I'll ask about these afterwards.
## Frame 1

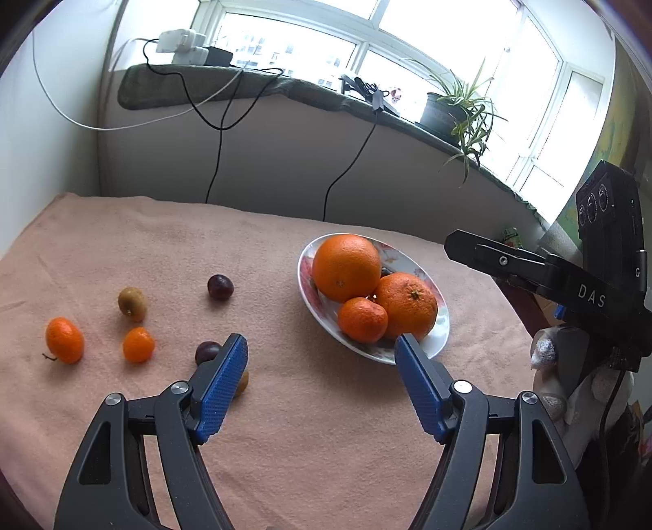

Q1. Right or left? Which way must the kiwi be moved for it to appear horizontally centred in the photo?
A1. Right.

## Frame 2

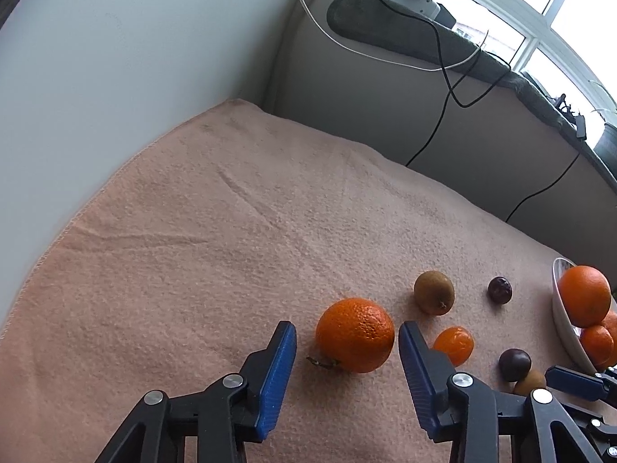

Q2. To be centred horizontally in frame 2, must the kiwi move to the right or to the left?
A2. Left.

